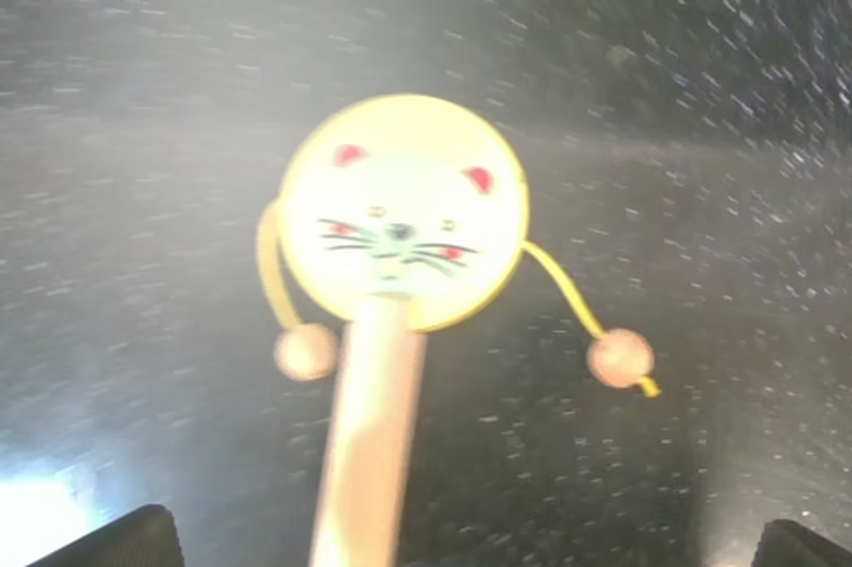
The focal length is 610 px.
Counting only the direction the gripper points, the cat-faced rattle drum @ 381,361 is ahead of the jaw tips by 29 millimeters.
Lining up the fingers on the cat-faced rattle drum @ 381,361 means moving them 17 millimeters to the left and 14 millimeters up.
